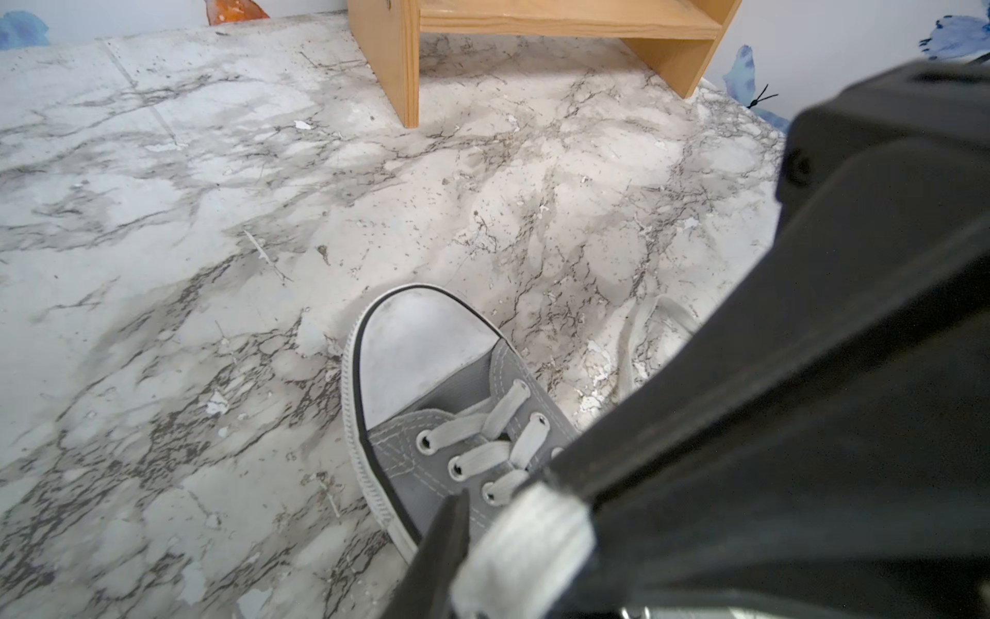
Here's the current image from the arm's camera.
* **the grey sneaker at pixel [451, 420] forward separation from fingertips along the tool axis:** 5 cm
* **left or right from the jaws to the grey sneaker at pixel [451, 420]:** Left
